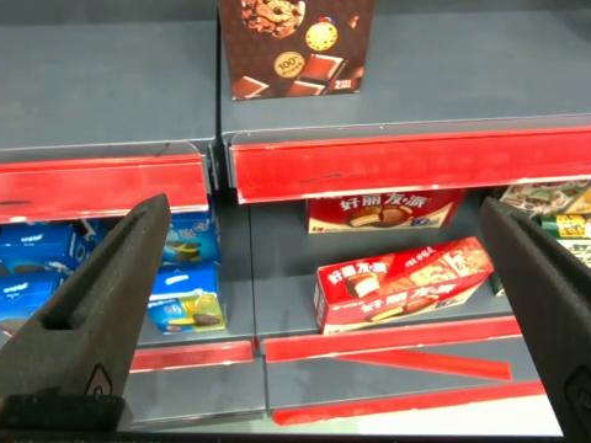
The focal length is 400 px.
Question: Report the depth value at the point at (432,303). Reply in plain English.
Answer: Close to 24 inches.

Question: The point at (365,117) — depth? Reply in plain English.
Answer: About 12 inches.

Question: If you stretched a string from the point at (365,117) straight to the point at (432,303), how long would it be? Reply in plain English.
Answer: Close to 16 inches.

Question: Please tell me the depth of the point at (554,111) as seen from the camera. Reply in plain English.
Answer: Its depth is about 12 inches.

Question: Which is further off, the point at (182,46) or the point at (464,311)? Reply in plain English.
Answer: The point at (464,311) is the more distant one.

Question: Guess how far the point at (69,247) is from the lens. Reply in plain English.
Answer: Roughly 21 inches from the viewpoint.

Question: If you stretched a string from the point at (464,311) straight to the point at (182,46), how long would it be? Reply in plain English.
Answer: About 22 inches.

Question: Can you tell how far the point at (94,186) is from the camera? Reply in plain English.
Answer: Somewhere near 11 inches.

